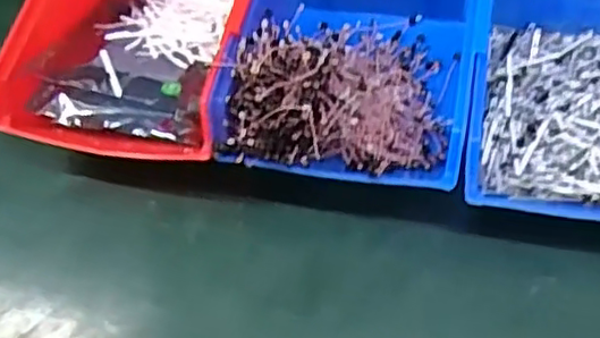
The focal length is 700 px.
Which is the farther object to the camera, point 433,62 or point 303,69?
point 433,62

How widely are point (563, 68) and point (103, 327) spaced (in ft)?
0.90

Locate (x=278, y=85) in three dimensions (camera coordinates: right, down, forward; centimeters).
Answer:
(-1.0, -3.9, 33.1)

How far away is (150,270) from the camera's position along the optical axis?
0.38 meters

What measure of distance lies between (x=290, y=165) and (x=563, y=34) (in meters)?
0.18

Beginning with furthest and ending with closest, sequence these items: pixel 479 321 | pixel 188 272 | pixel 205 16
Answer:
pixel 205 16
pixel 188 272
pixel 479 321

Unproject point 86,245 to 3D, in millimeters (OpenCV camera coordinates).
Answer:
(-113, 40, 388)

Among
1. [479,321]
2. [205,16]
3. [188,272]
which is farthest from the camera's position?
[205,16]

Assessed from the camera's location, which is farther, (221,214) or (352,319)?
(221,214)

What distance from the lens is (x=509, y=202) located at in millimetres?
330

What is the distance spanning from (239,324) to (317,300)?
0.04 meters

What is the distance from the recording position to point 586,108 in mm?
357

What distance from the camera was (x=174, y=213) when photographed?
0.39 meters

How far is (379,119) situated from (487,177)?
0.07 metres

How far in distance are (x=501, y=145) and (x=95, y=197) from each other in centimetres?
22.3

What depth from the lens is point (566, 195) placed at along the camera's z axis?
0.34 metres

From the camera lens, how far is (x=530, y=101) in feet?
1.20

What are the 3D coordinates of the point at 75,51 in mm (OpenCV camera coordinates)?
(-121, -64, 387)

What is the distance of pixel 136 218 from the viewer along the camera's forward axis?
391 mm

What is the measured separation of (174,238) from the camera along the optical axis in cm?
38.1

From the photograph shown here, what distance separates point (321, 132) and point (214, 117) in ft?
0.17

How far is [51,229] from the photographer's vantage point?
393mm

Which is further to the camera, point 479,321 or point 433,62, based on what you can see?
point 433,62
